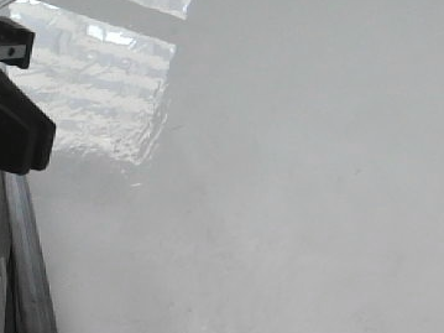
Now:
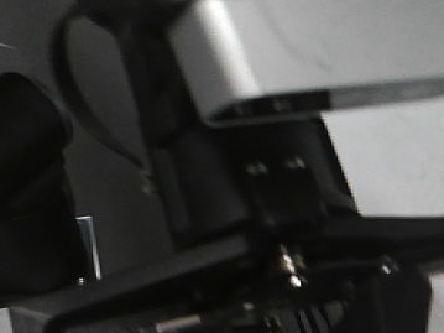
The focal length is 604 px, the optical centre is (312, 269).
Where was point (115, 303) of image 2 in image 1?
moved
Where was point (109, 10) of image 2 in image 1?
out of view
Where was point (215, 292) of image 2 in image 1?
moved
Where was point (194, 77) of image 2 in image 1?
moved
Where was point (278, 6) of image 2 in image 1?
moved
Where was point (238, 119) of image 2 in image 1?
moved
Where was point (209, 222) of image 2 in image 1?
out of view
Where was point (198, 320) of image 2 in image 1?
moved
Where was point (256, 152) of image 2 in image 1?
out of view
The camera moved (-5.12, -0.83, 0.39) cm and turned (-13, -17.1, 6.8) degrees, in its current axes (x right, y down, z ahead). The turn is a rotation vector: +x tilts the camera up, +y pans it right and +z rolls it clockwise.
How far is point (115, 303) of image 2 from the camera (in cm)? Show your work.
Match in image 1: it moved, so can't triangulate
Depth ≈ 17.6 cm
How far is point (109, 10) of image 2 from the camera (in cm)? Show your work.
Match in image 1: out of view, so can't triangulate
Depth ≈ 21.1 cm
